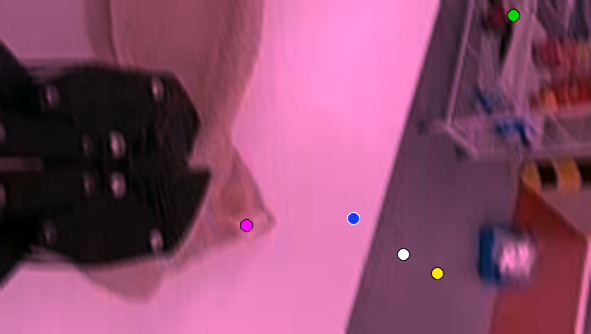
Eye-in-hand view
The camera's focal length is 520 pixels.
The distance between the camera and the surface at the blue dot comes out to 20 inches.
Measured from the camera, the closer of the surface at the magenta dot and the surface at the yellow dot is the surface at the magenta dot.
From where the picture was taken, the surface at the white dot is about 69 inches away.
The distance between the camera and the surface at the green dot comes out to 81 inches.
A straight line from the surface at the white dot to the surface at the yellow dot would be 8 inches long.
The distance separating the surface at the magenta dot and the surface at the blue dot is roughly 5 inches.
